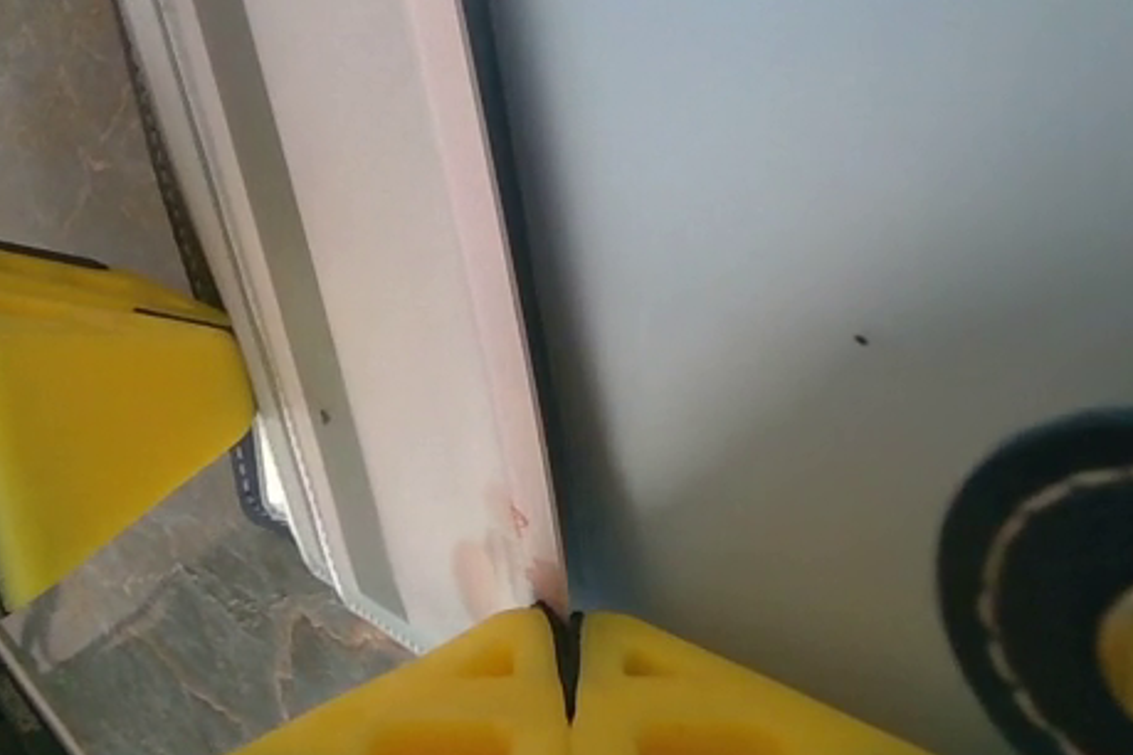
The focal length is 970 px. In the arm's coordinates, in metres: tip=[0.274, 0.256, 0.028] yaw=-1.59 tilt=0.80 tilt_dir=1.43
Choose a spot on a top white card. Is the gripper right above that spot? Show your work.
Top white card: pixel (373, 210)
Where the gripper would land: (658, 610)
Gap right in the picture ≈ -0.030 m
Gap up in the picture ≈ 0.039 m
Picture right, in the arm's axes = (cos(yaw), sin(yaw)) = (cos(-1.59), sin(-1.59)) = (-0.019, -1.000)
Picture up, in the arm's axes = (-sin(yaw), cos(yaw)) = (1.000, -0.019)
Move = gap right · picture right + gap up · picture up = -0.030 · (-0.019, -1.000) + 0.039 · (1.000, -0.019) = (0.040, 0.029) m
Goal = tip + move = (0.274, 0.256) + (0.040, 0.029) = (0.314, 0.285) m
Distance to move = √(0.040² + 0.029²) = 0.049 m
Lined up (within 0.02 m)? 0.049 ≥ 0.02, so no
